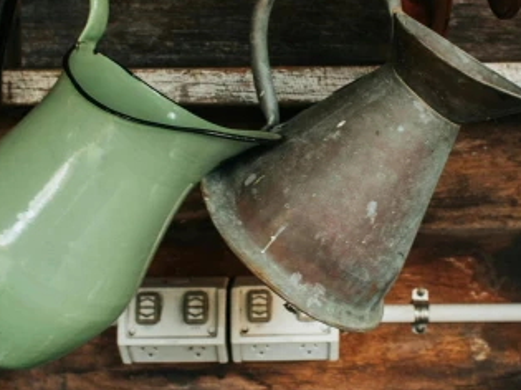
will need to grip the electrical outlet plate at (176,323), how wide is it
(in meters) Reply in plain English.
I'd say 0.12 m.
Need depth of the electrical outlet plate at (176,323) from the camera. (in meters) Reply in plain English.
1.47 m or so.
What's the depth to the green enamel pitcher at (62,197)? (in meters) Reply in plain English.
It's roughly 1.15 m from the lens.
